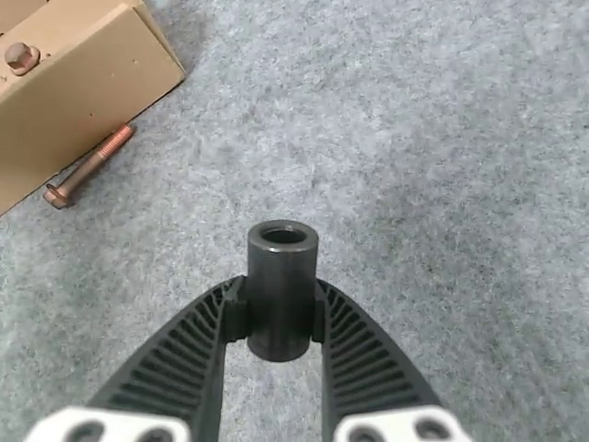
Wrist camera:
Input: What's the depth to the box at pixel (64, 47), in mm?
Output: Somewhere near 244 mm.
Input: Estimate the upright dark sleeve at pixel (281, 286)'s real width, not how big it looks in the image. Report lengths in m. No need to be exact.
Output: It's about 0.02 m across.
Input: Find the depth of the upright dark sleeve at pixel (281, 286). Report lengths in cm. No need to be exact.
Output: Its depth is about 11 cm.
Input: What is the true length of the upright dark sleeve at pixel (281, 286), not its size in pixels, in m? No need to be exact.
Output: Roughly 0.04 m.
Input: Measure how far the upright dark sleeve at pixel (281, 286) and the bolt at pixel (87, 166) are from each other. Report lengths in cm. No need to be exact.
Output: About 23 cm apart.
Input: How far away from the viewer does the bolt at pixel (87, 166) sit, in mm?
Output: 287 mm, roughly.
